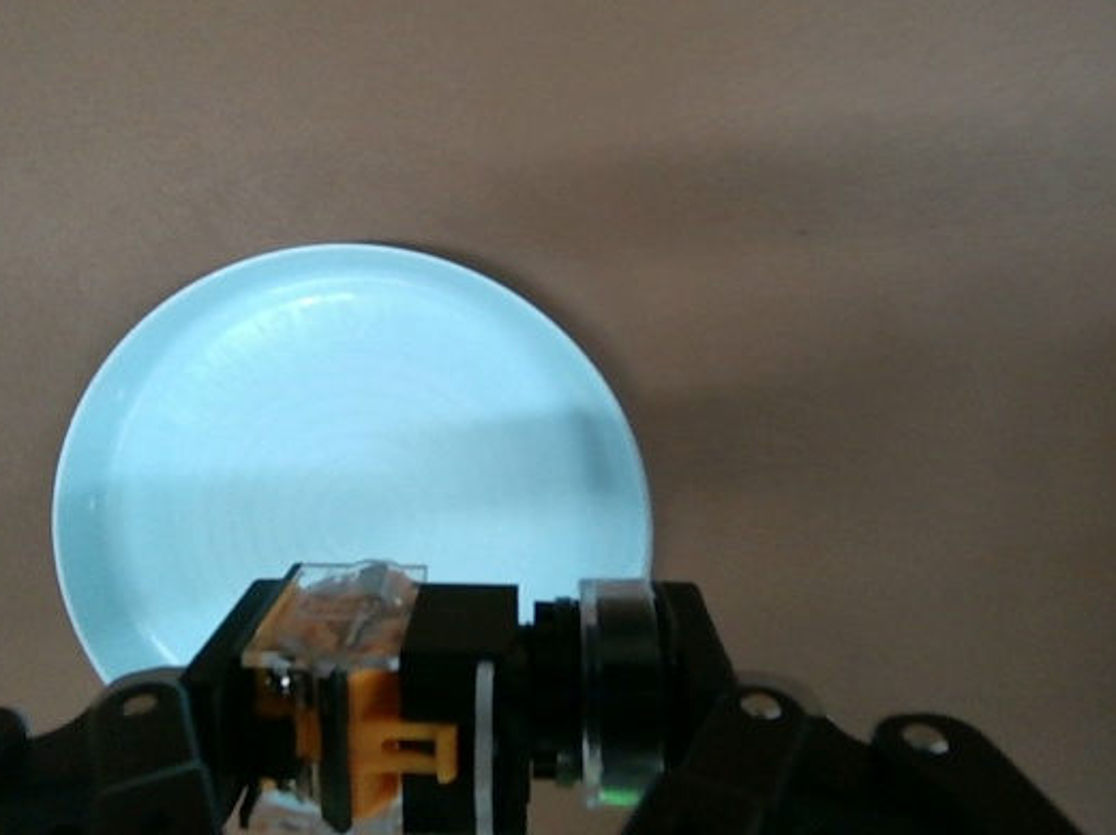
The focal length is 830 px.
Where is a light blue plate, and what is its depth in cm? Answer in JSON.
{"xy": [335, 405], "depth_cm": 26.5}
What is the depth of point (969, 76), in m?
0.267
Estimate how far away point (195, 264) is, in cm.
26.6
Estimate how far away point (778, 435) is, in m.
0.281
